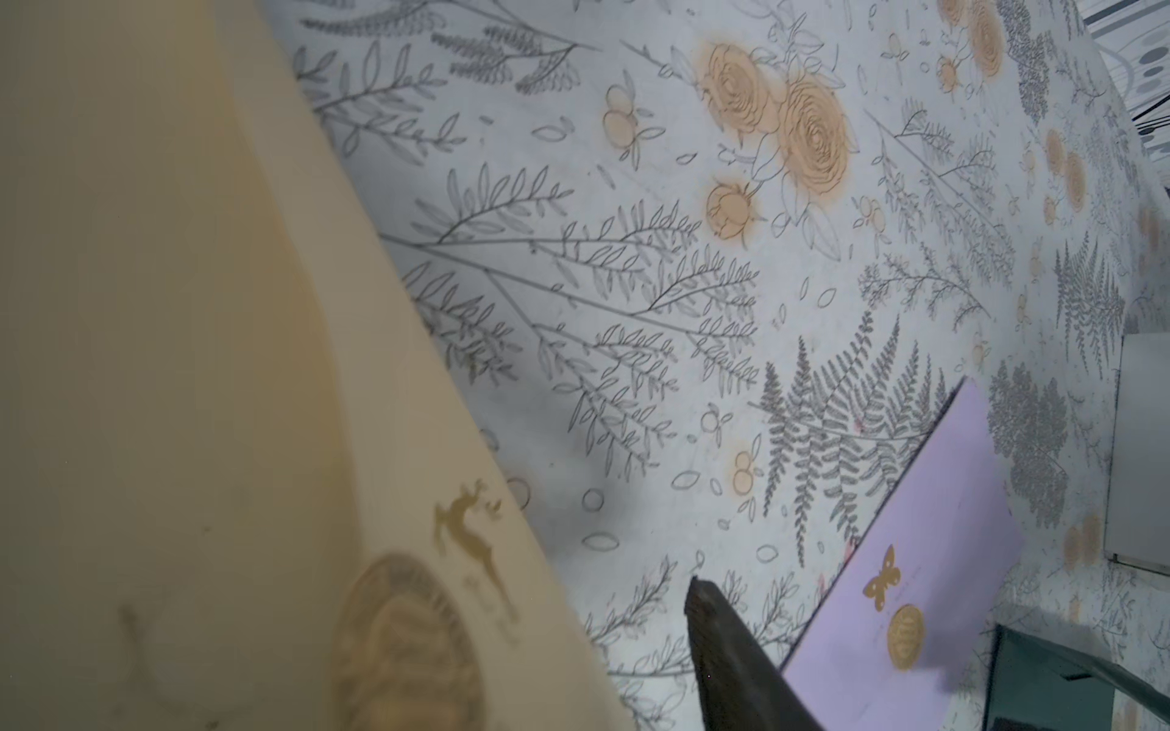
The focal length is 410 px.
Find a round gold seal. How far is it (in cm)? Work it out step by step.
Pixel: (908, 625)
Edges: (906, 604), (906, 669)
Apparent size = 669 − 604 = 65 px
Physical size ≈ 2.7 cm
Distance from the camera = focal length × physical size ÷ apparent size = 410 × 2.7 ÷ 65 = 17.0 cm
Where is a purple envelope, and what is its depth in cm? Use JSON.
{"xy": [879, 658], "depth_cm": 17.3}
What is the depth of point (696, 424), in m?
0.13
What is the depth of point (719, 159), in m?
0.13
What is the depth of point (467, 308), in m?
0.10
